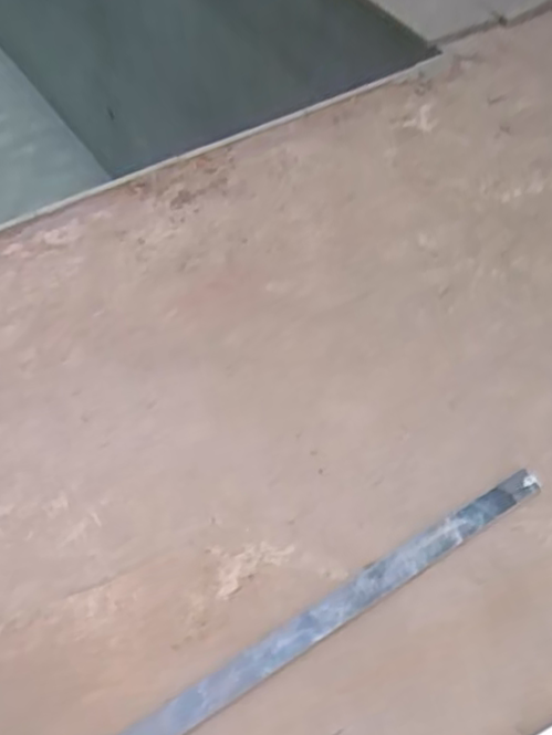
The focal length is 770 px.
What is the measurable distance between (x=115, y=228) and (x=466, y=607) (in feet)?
1.956

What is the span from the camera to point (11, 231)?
0.937 meters

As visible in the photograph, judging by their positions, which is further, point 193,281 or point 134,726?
point 193,281

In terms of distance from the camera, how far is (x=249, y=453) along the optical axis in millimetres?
737

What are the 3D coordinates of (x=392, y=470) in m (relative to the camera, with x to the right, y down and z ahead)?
(0.110, 0.099, 0.736)

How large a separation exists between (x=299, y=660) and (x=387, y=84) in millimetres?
854

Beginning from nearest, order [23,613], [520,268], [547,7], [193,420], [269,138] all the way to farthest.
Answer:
[23,613] → [193,420] → [520,268] → [269,138] → [547,7]

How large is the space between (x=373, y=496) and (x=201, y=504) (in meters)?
0.160

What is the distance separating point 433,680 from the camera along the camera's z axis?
61.4 cm

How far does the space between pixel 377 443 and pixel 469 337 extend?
179mm

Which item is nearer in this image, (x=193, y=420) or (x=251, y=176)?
(x=193, y=420)

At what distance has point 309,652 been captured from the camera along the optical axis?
0.614 metres

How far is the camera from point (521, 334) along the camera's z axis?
86.3 centimetres

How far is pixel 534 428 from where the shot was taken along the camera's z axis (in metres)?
0.774

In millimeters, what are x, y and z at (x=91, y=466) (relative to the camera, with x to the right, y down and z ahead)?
(-175, 95, 716)

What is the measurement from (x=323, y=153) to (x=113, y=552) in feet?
2.002

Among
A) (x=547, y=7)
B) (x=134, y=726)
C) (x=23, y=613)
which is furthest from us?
(x=547, y=7)

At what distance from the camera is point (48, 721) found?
22.70 inches

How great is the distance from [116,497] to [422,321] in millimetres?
384

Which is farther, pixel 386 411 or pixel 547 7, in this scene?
pixel 547 7

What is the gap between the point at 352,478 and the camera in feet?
2.397

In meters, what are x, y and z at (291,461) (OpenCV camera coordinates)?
(0.014, 0.091, 0.732)

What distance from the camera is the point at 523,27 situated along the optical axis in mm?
1290
